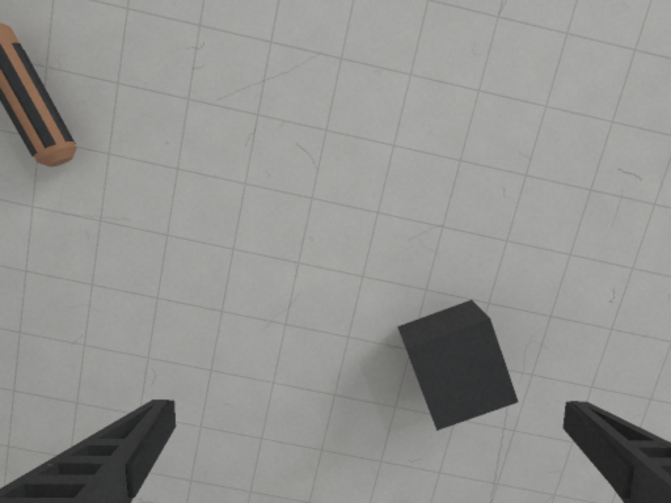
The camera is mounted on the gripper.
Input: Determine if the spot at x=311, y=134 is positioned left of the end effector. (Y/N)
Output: Y
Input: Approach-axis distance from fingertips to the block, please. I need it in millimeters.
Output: 58
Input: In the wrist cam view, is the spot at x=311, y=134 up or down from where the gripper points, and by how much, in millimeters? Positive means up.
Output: +72
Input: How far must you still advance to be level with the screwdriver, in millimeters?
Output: 67
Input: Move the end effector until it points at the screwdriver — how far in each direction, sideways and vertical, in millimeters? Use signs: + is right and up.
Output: (-116, +81)
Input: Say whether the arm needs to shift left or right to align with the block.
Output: right
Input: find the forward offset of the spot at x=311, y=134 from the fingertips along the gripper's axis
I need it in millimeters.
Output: 82
